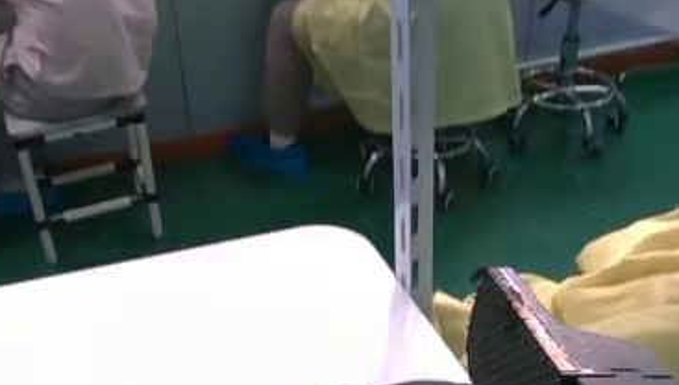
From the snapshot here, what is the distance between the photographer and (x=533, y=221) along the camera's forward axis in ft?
7.40

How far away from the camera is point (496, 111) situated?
2166 millimetres

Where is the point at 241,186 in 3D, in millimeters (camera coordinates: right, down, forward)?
(-304, -19, 2471)

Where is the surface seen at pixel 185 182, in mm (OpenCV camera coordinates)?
(-483, -33, 2506)

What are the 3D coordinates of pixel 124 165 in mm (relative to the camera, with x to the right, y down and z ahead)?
(-614, -79, 2257)

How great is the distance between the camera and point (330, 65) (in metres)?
2.19

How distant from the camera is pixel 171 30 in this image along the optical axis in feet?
7.94

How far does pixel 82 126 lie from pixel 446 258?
971 millimetres

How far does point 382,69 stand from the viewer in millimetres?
2128

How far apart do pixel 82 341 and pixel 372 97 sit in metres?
1.64

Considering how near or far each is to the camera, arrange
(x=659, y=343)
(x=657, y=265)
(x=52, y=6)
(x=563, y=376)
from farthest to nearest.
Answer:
(x=52, y=6), (x=657, y=265), (x=659, y=343), (x=563, y=376)

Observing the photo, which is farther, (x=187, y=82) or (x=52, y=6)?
(x=187, y=82)

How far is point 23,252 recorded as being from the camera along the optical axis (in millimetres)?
2150

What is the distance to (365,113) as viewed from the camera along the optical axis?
7.126 feet

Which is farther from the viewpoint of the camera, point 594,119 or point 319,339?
point 594,119

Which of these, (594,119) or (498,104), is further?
(594,119)

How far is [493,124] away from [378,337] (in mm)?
2219

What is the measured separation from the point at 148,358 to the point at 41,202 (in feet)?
5.90

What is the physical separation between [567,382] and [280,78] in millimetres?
2307

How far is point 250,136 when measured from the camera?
2.62m

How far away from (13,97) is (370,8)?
3.000ft

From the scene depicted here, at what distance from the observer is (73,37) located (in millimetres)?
1829

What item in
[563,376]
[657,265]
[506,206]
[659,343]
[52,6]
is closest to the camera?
[563,376]
